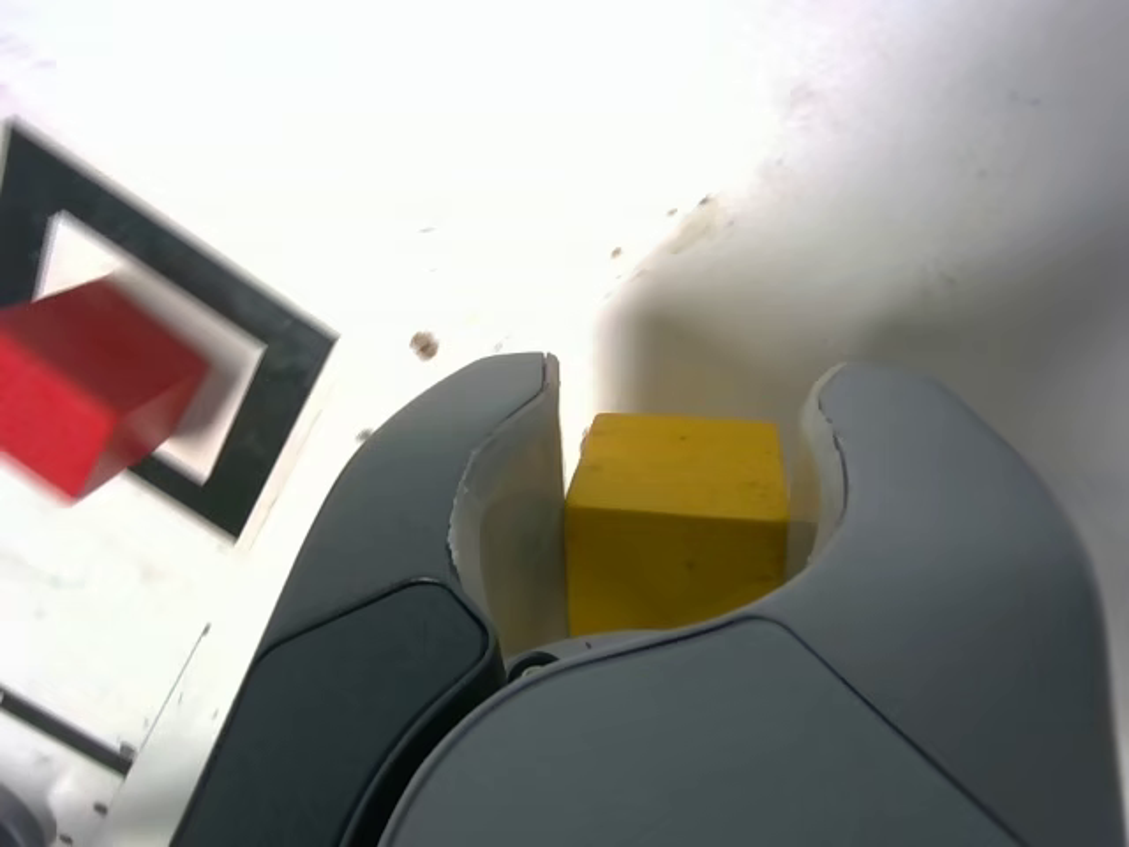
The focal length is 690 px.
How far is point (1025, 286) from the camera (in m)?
0.157
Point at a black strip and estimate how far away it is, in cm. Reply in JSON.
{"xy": [64, 740], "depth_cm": 33.2}
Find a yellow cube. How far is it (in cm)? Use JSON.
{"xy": [676, 507], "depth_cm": 11.9}
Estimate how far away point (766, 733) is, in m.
0.053
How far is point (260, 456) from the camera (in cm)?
22.5
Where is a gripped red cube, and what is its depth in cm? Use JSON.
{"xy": [99, 383], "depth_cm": 18.1}
